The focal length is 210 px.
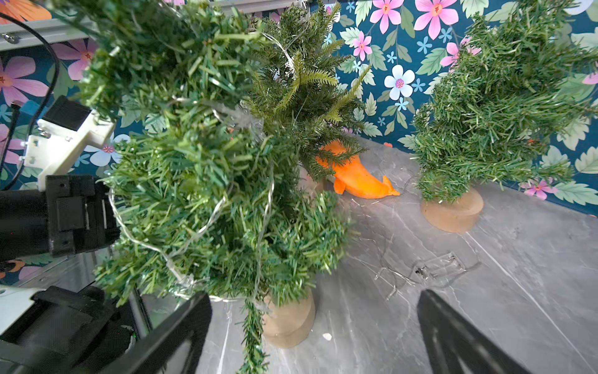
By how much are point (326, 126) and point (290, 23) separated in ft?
0.500

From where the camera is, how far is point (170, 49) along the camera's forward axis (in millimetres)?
98

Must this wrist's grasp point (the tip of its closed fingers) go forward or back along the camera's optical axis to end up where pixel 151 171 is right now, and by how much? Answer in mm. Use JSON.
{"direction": "forward", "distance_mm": 28}

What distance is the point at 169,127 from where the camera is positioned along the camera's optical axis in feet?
0.348

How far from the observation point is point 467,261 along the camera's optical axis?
389 mm

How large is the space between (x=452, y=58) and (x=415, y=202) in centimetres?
32.3

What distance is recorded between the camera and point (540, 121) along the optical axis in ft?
0.833

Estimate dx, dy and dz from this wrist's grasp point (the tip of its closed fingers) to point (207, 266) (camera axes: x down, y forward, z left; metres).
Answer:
(0.000, 0.041, 0.067)

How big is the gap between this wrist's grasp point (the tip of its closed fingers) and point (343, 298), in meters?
0.308

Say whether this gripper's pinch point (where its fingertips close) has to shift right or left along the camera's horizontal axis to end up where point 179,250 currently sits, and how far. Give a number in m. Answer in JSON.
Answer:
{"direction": "left", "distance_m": 0.076}

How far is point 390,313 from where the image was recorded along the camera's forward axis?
0.340 metres

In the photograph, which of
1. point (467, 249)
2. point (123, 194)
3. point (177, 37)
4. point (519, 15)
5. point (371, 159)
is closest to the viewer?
point (177, 37)

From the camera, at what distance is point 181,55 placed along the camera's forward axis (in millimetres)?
101

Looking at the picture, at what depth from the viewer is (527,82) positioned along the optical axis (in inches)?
10.29

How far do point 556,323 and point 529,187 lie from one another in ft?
1.027

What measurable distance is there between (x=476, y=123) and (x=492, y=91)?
0.070 metres

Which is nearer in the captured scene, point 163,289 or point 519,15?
point 163,289

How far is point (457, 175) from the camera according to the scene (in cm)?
32.8

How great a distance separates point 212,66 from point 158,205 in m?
0.081

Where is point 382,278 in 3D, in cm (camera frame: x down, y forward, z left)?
(16.4, 38.3, -13.5)

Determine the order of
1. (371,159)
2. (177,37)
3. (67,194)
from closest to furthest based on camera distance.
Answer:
(177,37), (67,194), (371,159)

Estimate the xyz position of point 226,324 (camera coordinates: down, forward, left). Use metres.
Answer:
(0.224, 0.352, 0.139)

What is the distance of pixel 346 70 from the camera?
69.2 centimetres

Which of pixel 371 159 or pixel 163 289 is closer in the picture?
pixel 163 289

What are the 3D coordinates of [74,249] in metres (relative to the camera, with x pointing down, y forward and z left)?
(0.054, 0.181, 0.203)

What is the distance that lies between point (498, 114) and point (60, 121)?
491 millimetres

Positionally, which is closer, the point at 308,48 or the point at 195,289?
the point at 195,289
